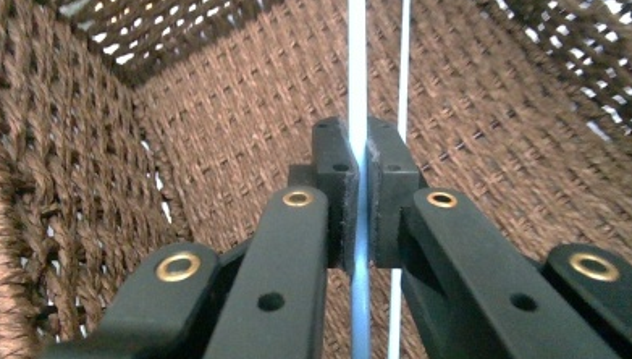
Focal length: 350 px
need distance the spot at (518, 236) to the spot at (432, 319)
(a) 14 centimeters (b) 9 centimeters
(a) 14 centimeters
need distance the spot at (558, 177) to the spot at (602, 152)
3 centimeters
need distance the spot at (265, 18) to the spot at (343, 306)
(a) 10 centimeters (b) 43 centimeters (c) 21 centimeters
(c) 21 centimeters
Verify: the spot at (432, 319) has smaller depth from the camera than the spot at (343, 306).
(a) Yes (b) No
(a) Yes
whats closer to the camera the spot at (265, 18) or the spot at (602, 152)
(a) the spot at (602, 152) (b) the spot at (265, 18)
(a) the spot at (602, 152)
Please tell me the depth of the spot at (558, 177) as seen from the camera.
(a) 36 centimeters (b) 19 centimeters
(b) 19 centimeters
